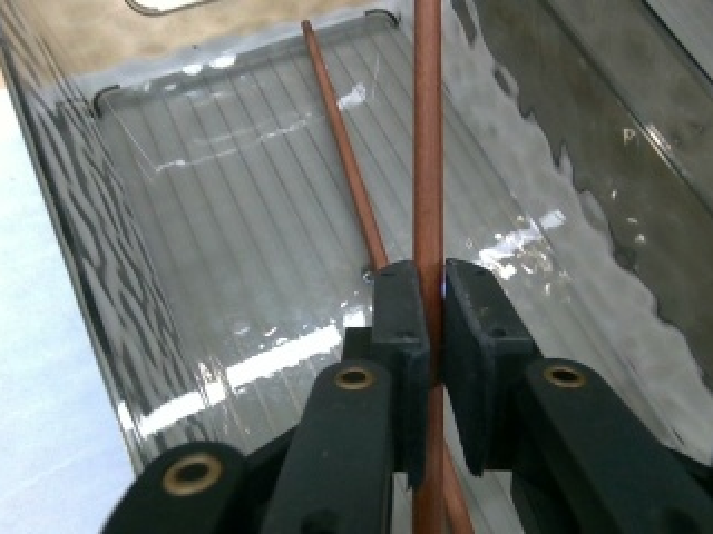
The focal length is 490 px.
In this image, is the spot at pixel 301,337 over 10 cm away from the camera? yep
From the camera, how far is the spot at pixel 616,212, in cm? 15.5
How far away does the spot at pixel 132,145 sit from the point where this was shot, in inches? 8.3
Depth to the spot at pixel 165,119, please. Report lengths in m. 0.216
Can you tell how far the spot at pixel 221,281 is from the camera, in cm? 18.8
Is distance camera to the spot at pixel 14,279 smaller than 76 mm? nope
